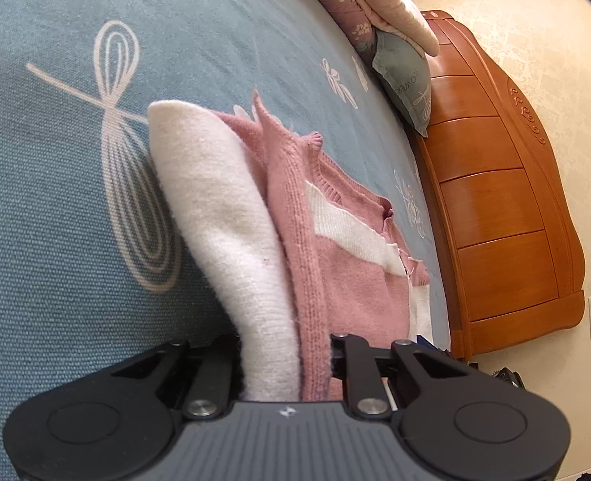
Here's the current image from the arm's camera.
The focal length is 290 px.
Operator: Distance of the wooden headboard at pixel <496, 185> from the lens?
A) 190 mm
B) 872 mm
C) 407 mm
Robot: B
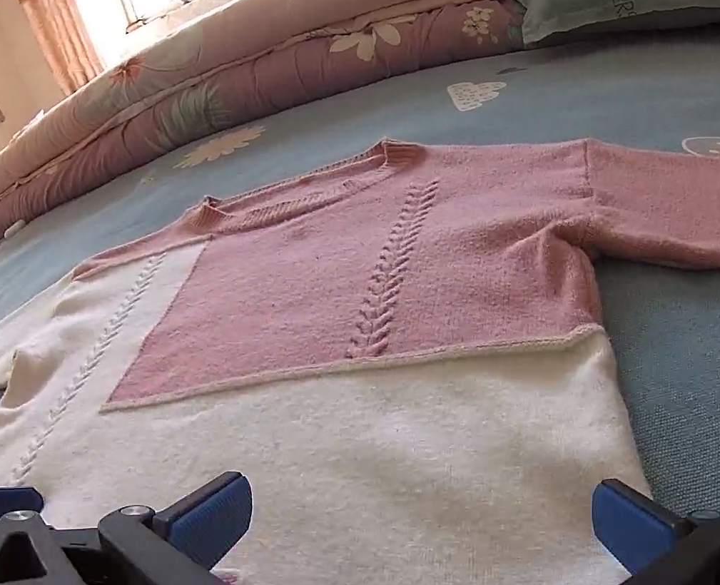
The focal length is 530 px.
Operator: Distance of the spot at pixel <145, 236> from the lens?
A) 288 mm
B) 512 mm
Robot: B
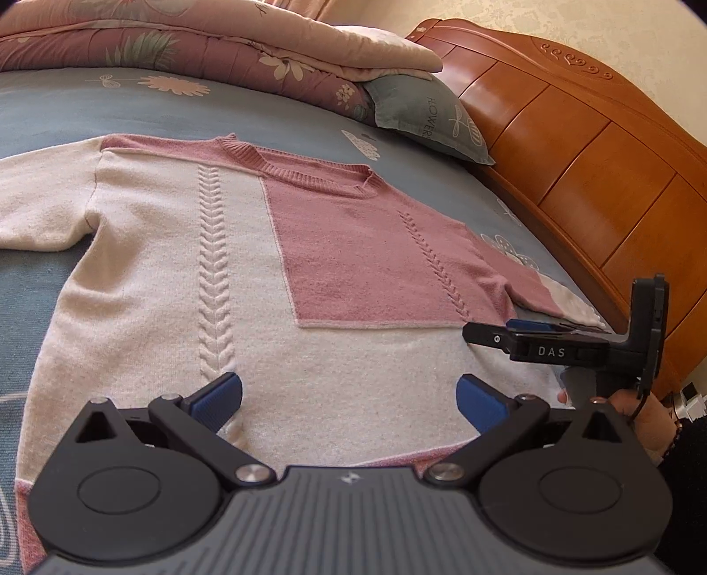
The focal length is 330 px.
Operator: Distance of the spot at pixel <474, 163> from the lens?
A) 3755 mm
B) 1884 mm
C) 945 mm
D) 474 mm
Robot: C
